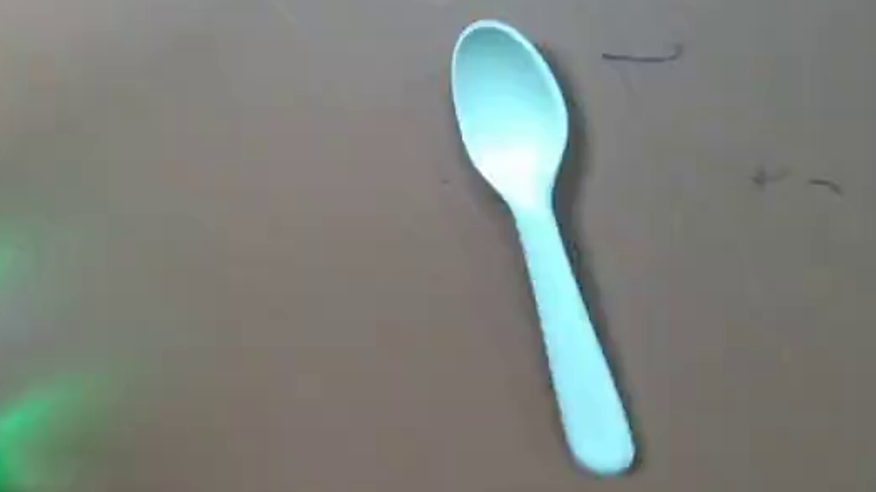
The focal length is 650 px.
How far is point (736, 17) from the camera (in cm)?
16.6
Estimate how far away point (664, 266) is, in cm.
20.0
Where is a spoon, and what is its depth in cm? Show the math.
Pixel: (544, 242)
Endpoints: (492, 21), (583, 465)
Size in the image = √((583 − 492)² + (465 − 21)²) = 453 px
Actual size ≈ 15.8 cm
Depth = focal length × actual size / size in the image = 650 × 15.8 / 453 = 22.7 cm
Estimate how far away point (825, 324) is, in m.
0.183
